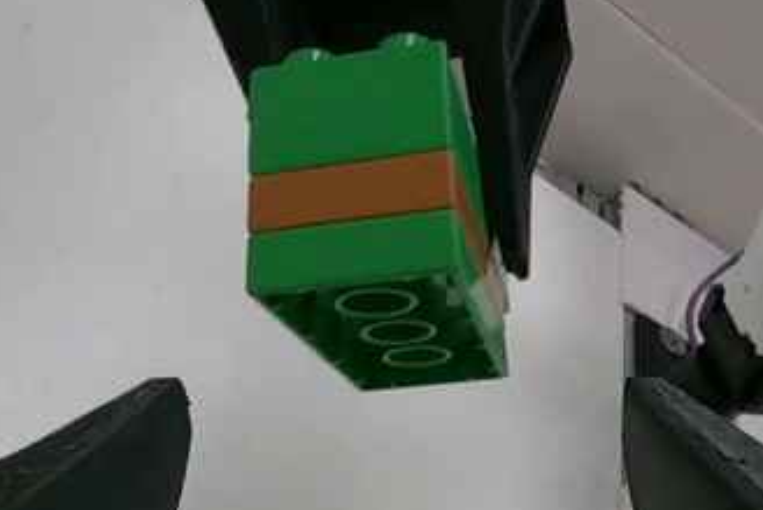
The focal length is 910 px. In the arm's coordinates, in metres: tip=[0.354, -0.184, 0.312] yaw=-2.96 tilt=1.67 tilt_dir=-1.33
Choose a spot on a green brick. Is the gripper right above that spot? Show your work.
Green brick: at (389, 301)
Spot straight below the gripper: (399, 396)
Gap right in the picture ≈ -0.009 m
Gap up in the picture ≈ 0.009 m
Picture right, in the arm's axes = (cos(yaw), sin(yaw)) = (cos(-2.96), sin(-2.96)) = (-0.984, -0.181)
Picture up, in the arm's axes = (-sin(yaw), cos(yaw)) = (0.181, -0.984)
Move = gap right · picture right + gap up · picture up = -0.009 · (-0.984, -0.181) + 0.009 · (0.181, -0.984) = (0.010, -0.007) m
Goal = tip + move = (0.354, -0.184) + (0.010, -0.007) = (0.364, -0.191) m
Length of the move = √(0.010² + (-0.007)²) = 0.012 m
Lined up (within 0.02 m)? 0.012 < 0.02, so yes
